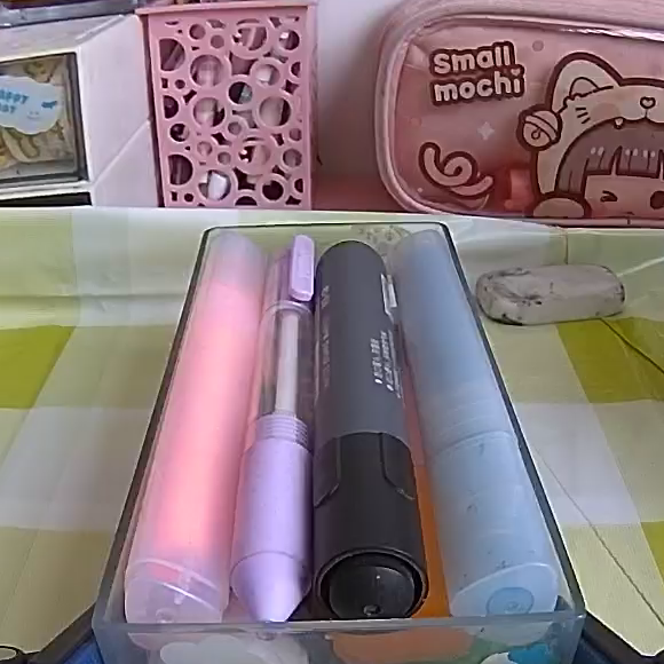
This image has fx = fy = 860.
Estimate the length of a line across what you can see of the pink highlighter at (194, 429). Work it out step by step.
True span ≈ 1.7 cm
Edge pixels: (158, 424), (246, 436)
Apparent span = √((246 − 158)² + (436 − 424)²) = 89 px
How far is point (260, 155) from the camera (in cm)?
36.9
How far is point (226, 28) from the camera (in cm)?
33.3
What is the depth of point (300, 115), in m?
0.356
